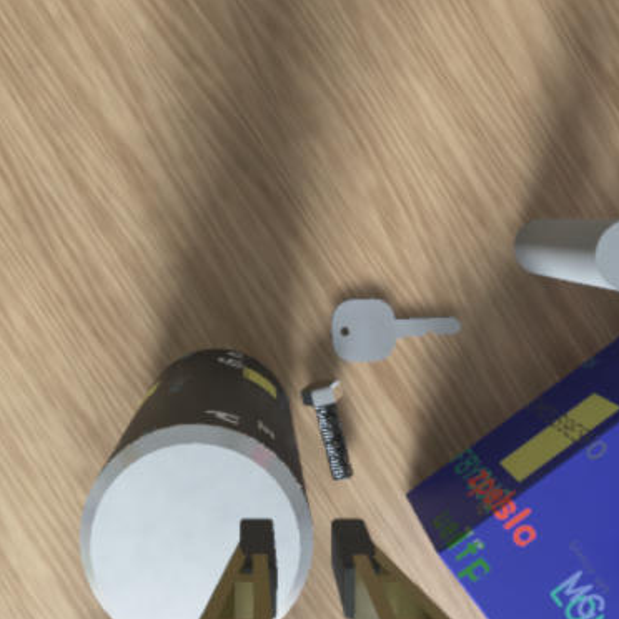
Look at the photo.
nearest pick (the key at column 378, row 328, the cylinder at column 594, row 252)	cylinder
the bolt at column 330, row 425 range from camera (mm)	311
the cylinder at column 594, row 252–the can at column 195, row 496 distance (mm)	154
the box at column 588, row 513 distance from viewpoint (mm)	277
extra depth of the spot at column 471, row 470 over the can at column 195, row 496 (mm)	114
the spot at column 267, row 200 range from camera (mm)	308
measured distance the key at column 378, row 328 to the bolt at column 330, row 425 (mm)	47
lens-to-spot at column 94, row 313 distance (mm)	308
